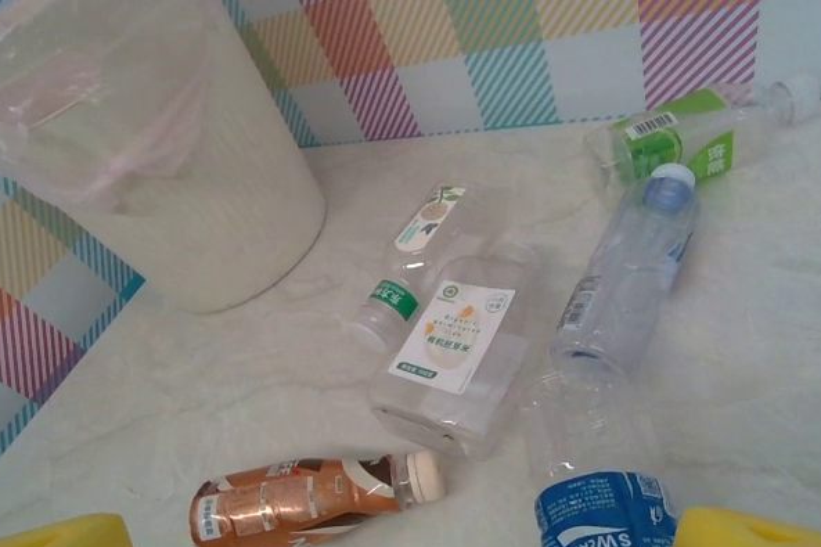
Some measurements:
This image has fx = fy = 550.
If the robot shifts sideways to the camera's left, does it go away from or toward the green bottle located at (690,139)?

away from

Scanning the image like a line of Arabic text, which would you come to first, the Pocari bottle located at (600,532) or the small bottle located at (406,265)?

the Pocari bottle

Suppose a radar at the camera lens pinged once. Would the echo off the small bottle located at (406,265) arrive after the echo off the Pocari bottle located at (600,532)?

yes

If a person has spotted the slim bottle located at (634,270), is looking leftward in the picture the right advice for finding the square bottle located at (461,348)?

yes

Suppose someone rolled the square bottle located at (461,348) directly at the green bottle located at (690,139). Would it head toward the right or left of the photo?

right

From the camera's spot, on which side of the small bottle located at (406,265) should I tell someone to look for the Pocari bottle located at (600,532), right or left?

right

